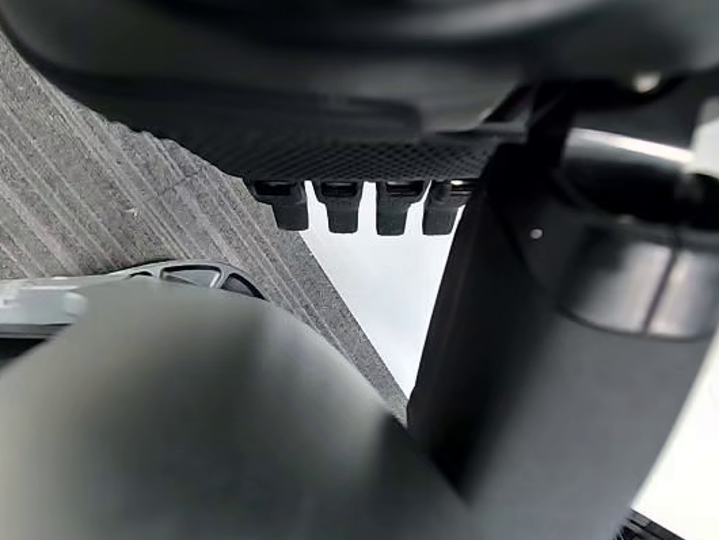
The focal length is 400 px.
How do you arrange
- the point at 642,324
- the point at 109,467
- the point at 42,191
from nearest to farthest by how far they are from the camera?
the point at 642,324 → the point at 109,467 → the point at 42,191

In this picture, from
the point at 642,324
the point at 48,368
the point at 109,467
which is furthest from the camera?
the point at 48,368

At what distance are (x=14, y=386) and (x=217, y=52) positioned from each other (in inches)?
3.09

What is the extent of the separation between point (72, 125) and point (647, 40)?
0.623 meters

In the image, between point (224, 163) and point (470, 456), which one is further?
point (224, 163)

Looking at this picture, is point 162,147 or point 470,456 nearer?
point 470,456

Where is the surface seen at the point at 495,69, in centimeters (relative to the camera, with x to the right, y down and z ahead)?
(1.6, -2.3, 4.9)

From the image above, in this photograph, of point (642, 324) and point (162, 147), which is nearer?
point (642, 324)

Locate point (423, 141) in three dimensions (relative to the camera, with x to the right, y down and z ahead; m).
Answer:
(0.011, -0.020, 0.066)

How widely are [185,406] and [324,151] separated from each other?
56mm

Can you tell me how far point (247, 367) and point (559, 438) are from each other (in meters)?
0.061

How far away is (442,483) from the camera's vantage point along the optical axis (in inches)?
2.40

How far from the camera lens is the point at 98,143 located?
20.67 inches

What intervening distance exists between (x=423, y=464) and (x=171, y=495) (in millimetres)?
39

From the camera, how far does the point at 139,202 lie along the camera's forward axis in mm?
542

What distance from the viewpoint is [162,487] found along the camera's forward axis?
6.0 centimetres

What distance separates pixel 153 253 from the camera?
55.1 centimetres

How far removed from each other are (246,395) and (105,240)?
0.549 meters

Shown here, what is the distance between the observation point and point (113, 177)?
1.742 ft

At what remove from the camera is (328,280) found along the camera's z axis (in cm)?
63.8

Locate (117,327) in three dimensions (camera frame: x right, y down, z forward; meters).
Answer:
(-0.062, 0.015, 0.105)

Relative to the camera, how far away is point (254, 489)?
6.0 centimetres

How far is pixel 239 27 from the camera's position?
46mm
